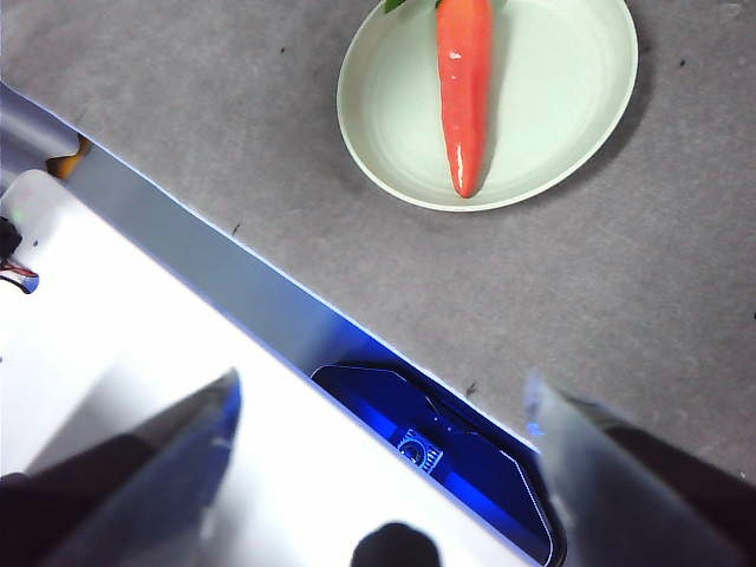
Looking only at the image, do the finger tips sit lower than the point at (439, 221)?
Yes
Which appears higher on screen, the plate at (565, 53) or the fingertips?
The plate at (565, 53)
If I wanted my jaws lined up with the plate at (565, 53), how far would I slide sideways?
Right: 0.121 metres
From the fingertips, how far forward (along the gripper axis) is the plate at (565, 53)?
0.277 metres
